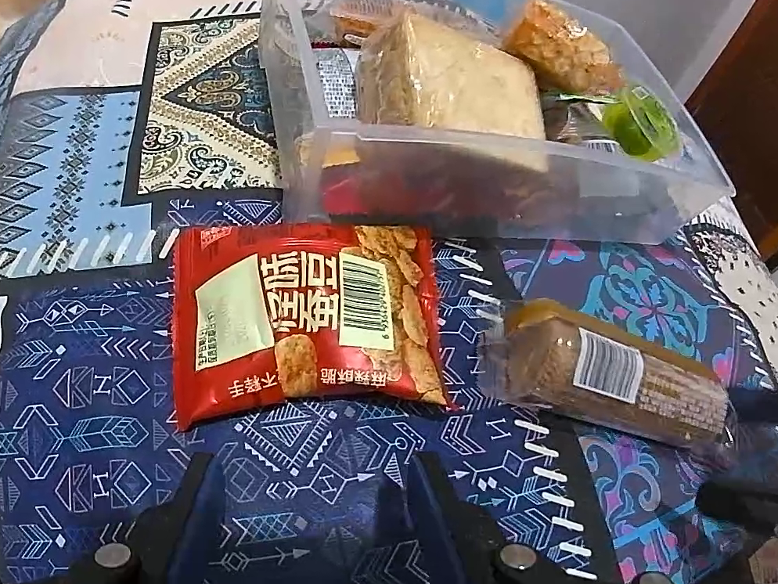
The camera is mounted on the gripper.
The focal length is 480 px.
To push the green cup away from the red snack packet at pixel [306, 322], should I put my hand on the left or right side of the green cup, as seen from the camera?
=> Left.
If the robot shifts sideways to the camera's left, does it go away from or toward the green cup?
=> Away from.
